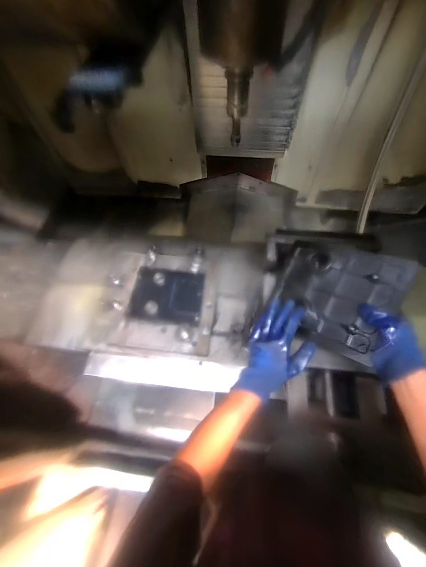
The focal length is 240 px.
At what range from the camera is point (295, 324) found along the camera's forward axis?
1.504 ft

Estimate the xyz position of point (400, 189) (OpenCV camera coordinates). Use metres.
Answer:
(1.160, -0.580, 1.506)

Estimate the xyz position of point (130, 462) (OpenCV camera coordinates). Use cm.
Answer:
(-37.5, 81.0, 110.4)

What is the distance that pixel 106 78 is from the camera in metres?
0.470

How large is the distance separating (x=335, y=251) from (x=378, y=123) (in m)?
1.031

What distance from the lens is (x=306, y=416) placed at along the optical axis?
0.603m

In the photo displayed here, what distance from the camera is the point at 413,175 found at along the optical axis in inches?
56.48

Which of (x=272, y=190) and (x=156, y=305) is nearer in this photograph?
(x=156, y=305)

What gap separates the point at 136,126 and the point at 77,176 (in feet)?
1.937

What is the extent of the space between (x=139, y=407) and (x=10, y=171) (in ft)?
4.763

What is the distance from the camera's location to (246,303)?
885 millimetres

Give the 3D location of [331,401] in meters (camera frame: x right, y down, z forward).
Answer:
(0.294, 0.292, 0.604)

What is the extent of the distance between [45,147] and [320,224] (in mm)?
1786

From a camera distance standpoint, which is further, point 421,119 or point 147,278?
point 421,119

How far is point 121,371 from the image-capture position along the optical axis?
0.889 m

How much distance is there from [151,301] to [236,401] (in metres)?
0.501

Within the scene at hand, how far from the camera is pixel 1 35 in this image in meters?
0.880

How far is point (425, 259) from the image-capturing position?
1555 millimetres

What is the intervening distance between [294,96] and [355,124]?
0.407 m

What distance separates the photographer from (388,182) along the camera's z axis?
1.498 m

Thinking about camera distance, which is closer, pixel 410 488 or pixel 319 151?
pixel 410 488

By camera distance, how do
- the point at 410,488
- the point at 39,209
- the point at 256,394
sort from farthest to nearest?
1. the point at 39,209
2. the point at 410,488
3. the point at 256,394

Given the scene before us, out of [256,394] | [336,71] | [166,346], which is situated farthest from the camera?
[336,71]
